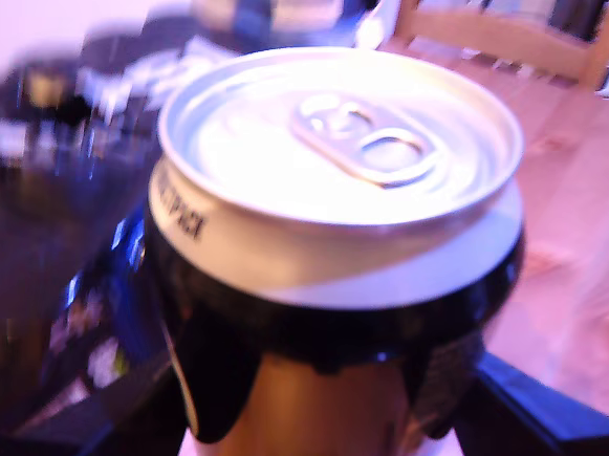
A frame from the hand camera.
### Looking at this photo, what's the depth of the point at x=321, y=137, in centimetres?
6.7 centimetres

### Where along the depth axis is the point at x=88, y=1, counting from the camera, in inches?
17.0 inches

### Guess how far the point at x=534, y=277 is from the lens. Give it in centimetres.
36.8 centimetres

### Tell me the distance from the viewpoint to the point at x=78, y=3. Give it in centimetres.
42.6 centimetres

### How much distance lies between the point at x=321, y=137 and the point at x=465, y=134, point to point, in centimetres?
2.3 centimetres

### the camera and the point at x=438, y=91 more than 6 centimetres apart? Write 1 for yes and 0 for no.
1

